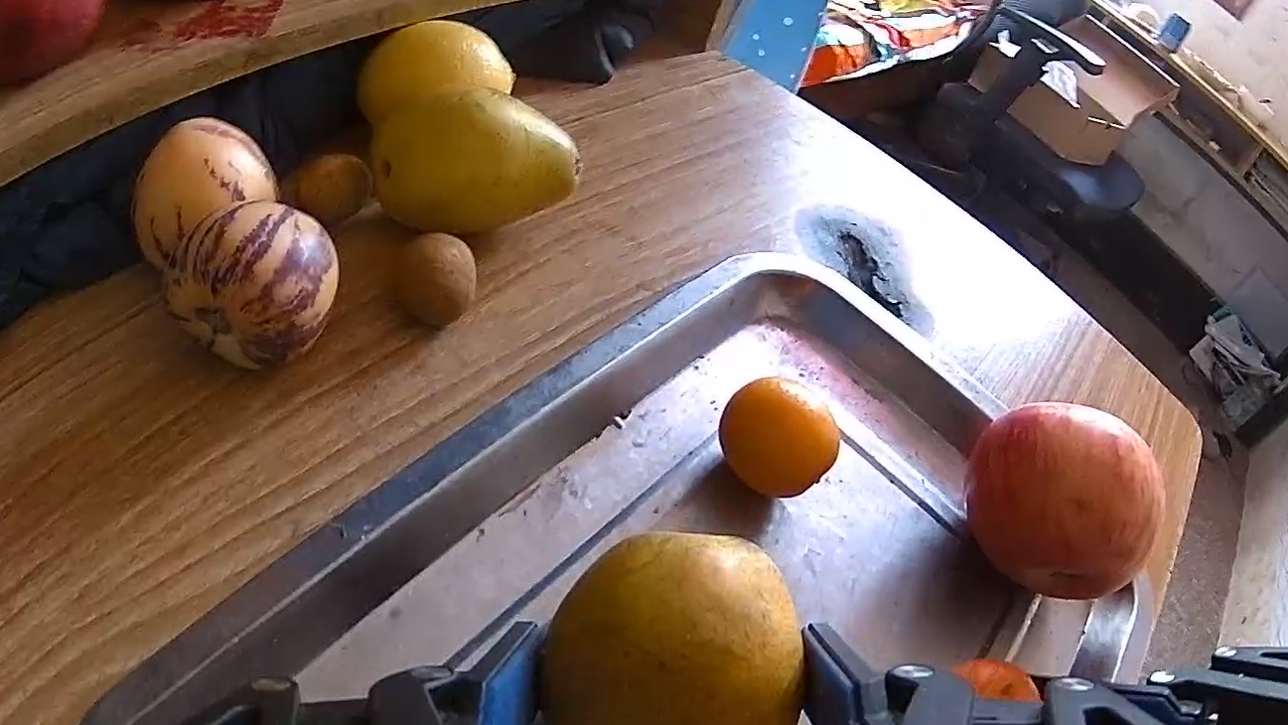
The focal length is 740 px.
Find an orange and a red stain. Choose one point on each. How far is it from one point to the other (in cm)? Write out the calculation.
Orange: at (778, 430), depth ~ 20.0 cm
Red stain: at (226, 18), depth ~ 19.1 cm
Offset in the image plane ~ 23.8 cm
Depth offset = 20.0 - 19.1 = 0.9 cm
Total distance = sqrt(offset in the image plane**2 + depth offset**2) = sqrt(23.8**2 + 0.9**2) = 23.8 cm
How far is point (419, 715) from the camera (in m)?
0.086
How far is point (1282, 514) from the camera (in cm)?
132.0
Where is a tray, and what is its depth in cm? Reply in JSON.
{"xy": [475, 537], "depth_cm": 18.6}
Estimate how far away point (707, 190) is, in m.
0.304
